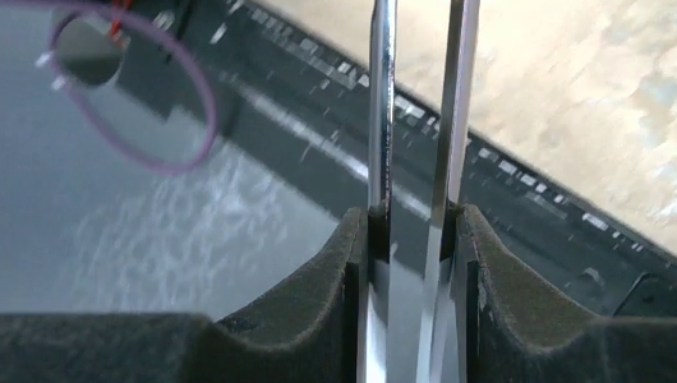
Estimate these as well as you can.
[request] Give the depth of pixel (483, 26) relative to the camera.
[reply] Around 37 cm.
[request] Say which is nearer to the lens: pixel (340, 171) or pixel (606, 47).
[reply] Pixel (606, 47).
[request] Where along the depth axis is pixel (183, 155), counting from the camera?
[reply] Around 51 cm.
